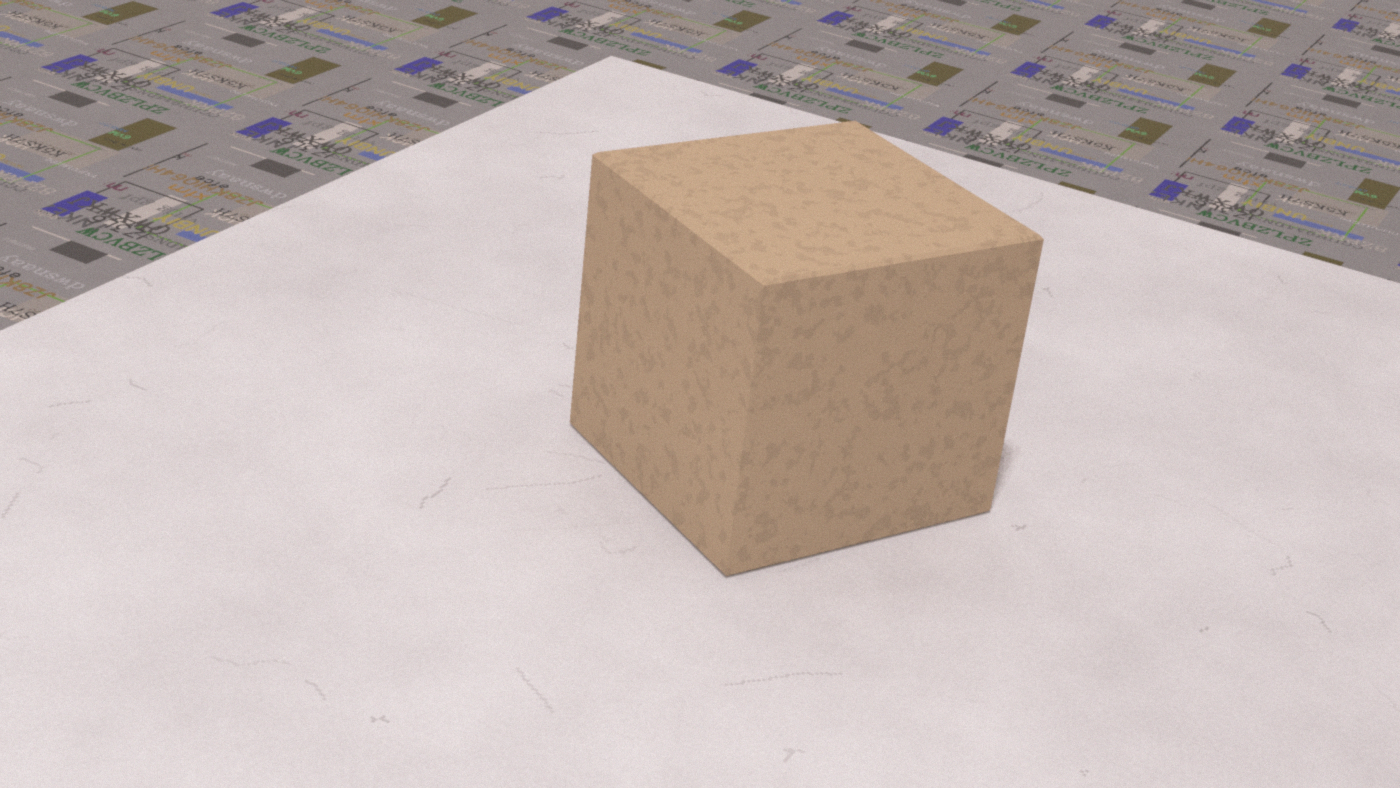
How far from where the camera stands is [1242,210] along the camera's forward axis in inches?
108.32

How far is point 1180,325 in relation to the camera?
0.52 metres

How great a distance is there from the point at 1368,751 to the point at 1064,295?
7.31 inches

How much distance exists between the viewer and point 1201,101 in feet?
10.29

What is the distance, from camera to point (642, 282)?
0.40m

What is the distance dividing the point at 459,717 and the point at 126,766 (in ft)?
0.18

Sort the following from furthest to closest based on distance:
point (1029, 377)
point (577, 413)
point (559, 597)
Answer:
point (1029, 377) → point (577, 413) → point (559, 597)

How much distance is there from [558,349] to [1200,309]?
171mm

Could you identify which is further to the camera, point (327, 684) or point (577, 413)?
point (577, 413)

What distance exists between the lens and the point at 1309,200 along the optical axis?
281.1cm

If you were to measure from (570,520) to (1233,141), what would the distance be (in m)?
2.73

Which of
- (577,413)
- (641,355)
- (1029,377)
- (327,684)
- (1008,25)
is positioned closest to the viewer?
(327,684)

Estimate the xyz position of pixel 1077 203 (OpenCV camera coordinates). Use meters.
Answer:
(0.107, -0.054, 0.585)

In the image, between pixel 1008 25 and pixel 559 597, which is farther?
pixel 1008 25

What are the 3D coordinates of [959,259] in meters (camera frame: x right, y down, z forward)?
(0.049, -0.025, 0.388)

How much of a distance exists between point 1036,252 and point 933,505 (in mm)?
56

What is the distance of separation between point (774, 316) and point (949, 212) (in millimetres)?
52

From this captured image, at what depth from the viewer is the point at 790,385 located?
1.245 ft

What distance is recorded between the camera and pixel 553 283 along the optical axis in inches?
19.77

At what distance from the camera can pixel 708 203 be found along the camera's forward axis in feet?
1.29

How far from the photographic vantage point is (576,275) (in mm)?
508

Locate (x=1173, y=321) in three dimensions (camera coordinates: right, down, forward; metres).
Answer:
(0.119, -0.018, 0.520)

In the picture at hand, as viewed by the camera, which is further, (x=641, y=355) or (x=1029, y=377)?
(x=1029, y=377)
